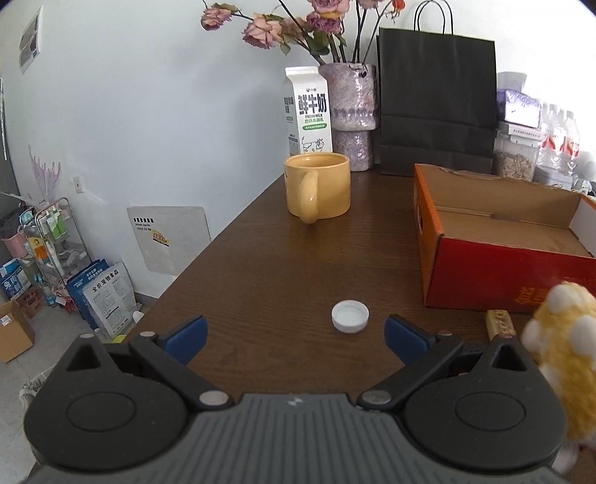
### Which of the spot at pixel (373, 343) and the spot at pixel (455, 94) is at the front, depth-wise?
The closer one is the spot at pixel (373, 343).

### What distance is the spot at pixel (406, 250) from the camera at? [centimeters]
Maybe 30.2 centimeters.

### Is it the spot at pixel (259, 340) or the spot at pixel (275, 206) that's closer to the camera?
The spot at pixel (259, 340), by the look of it.

### What distance is there between the spot at pixel (406, 250) and the spot at pixel (373, 343)? [centimeters]
Just about 14.2 centimeters.

### How far does the spot at pixel (367, 340) lie from the point of view of this shot? [centimeters]
Close to 20.3 centimeters.

